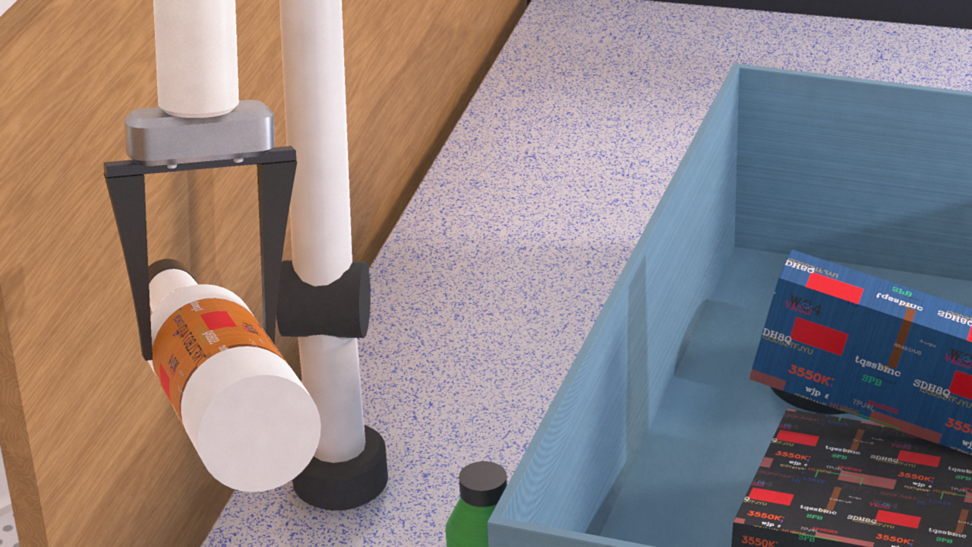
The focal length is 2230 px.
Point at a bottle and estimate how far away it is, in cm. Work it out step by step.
Location: (228, 383)
Endpoints: (170, 402), (271, 341)
Span in pixels = √((271 − 170)² + (402 − 341)²) = 118 px
Physical span ≈ 5.8 cm
Distance = focal length × physical span / span in pixels = 2230 × 5.8 / 118 = 109.6 cm
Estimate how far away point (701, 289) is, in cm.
174.8
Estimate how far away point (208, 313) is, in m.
1.135
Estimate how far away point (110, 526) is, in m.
1.437
